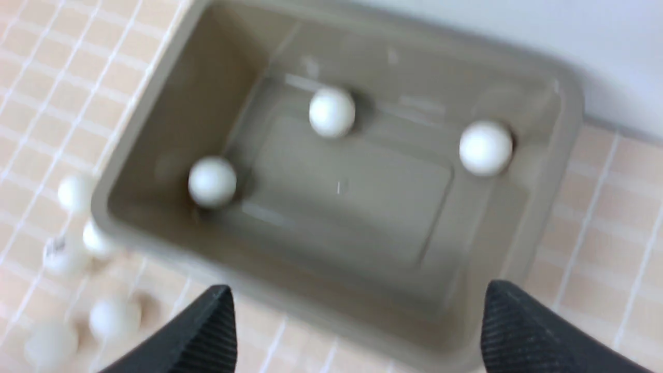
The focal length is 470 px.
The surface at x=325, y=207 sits 411mm from the camera.
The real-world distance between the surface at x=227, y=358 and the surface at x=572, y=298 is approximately 323mm.
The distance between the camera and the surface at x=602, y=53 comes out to 311mm.
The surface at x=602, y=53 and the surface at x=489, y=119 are 94mm apart.
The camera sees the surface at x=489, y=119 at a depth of 383mm.
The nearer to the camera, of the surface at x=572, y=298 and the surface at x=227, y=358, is the surface at x=227, y=358.
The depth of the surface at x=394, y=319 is 341mm.
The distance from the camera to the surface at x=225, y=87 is 415mm.
